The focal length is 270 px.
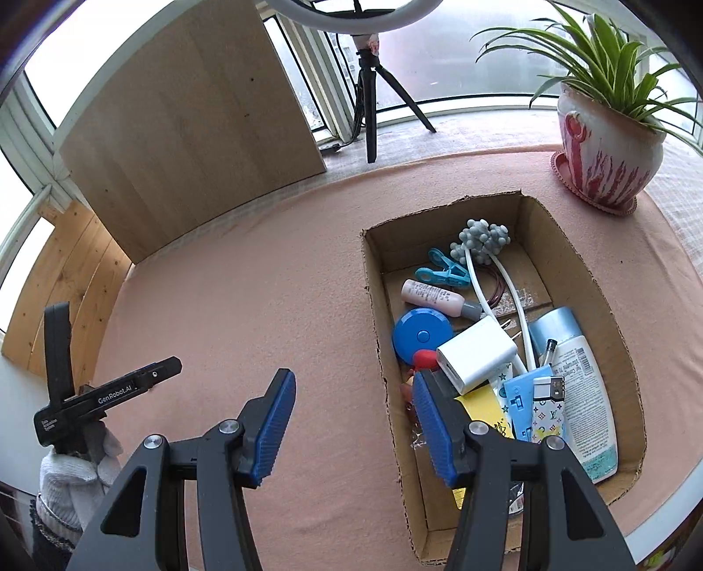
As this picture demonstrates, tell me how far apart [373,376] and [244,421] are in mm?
162

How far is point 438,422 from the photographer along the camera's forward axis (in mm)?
79

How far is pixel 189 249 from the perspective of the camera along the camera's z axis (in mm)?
447

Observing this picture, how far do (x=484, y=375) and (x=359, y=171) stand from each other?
35.6 cm

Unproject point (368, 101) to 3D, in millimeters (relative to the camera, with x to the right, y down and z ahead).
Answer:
(25, -312, 330)

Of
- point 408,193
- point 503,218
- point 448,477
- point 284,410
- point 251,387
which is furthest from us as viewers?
point 408,193

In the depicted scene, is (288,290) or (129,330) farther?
(129,330)

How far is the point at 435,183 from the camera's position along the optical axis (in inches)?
12.85

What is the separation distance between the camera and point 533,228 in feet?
0.678

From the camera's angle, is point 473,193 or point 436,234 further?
point 473,193

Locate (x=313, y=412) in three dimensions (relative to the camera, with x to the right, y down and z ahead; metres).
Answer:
(-0.036, 0.096, 0.228)

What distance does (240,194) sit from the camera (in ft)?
1.450

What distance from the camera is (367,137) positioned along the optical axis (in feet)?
1.226

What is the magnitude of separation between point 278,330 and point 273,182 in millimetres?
292

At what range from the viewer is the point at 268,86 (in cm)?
29.9

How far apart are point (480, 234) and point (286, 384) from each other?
18.7 centimetres

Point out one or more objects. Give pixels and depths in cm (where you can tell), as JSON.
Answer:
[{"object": "potted plant", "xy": [611, 132]}, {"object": "light wooden panel", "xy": [189, 128], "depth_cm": 32.7}]

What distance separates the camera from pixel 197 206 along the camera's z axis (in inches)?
17.58
